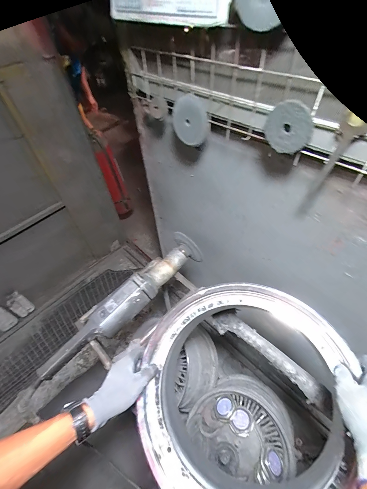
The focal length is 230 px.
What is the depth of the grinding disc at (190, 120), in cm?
57.8
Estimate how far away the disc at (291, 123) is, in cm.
43.1
